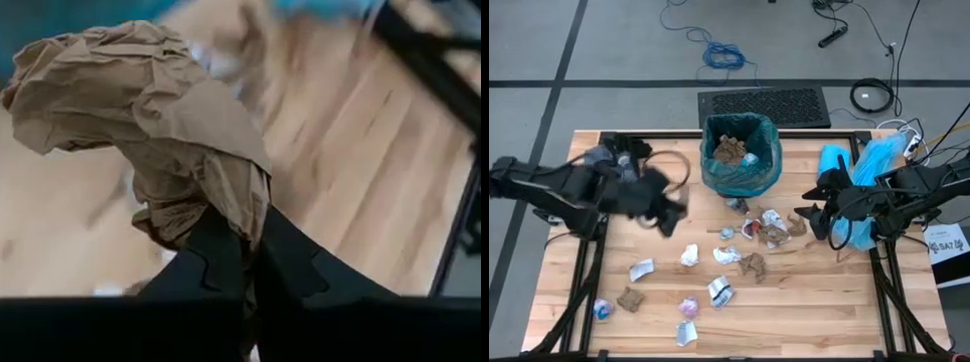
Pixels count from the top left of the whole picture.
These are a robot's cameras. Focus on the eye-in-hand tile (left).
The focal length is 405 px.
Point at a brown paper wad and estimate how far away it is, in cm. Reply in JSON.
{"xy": [141, 121], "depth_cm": 10.2}
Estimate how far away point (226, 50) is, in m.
0.513
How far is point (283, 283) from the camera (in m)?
0.065
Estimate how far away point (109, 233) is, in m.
0.378
